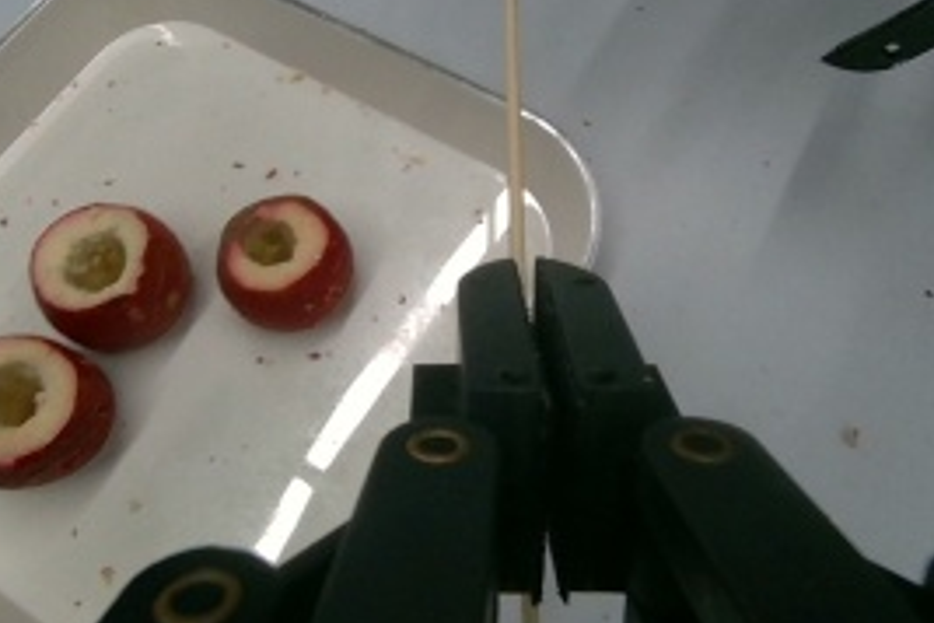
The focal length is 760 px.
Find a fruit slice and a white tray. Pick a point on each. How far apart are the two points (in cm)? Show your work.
Fruit slice: at (29, 407), depth ~ 14.9 cm
White tray: at (173, 96), depth ~ 19.5 cm
Difference across the image ~ 7.3 cm
Depth difference = 19.5 - 14.9 = 4.6 cm
Straight-line distance = sqrt(difference across the image**2 + depth difference**2) = sqrt(7.3**2 + 4.6**2) = 8.6 cm
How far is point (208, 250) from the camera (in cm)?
17.7
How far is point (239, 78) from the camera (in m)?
0.196
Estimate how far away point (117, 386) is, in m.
0.164
